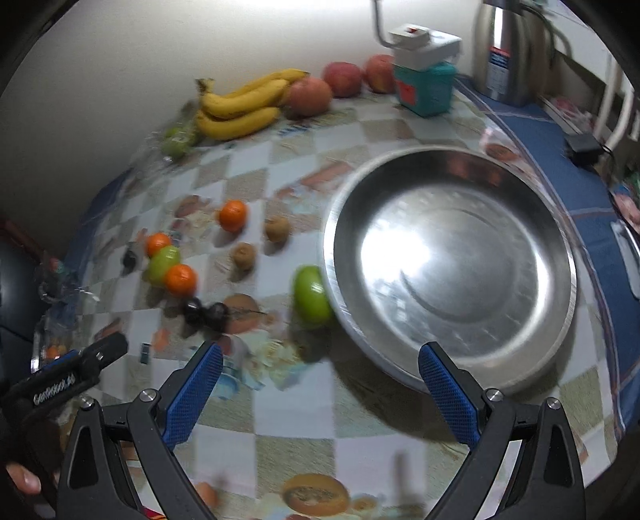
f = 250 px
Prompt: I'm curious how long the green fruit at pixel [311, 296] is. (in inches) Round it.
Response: around 2 in

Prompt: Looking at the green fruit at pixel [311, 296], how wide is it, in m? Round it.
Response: around 0.03 m

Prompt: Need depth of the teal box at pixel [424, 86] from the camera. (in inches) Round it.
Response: around 9 in

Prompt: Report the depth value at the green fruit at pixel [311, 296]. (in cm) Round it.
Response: around 17 cm

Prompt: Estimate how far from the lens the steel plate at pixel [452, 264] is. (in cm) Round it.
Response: around 19 cm

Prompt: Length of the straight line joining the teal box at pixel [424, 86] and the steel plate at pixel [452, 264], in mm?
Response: around 253 mm

